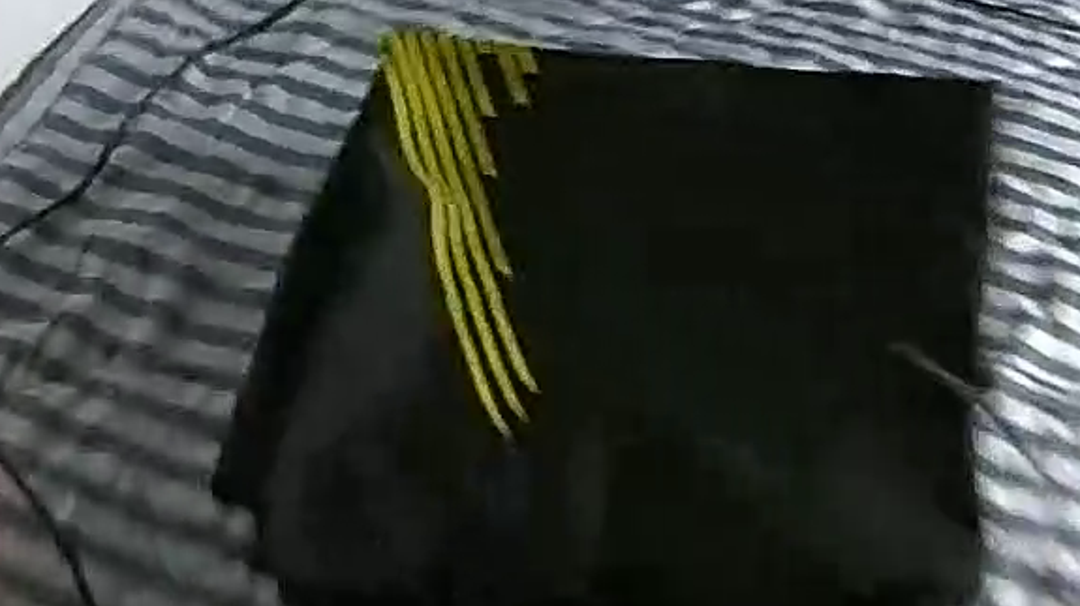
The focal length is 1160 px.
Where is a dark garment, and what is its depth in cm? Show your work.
Pixel: (648, 406)
Edge pixels: (257, 351), (970, 412)
Apparent span = sqrt((970 - 257)^2 + (412 - 351)^2) = 716 px
Physical span: about 21.3 cm
Depth = focal length * physical span / apparent span = 1160 * 21.3 / 716 = 34.5 cm
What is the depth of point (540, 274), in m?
0.386
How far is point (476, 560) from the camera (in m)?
0.302
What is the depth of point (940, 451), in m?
0.328
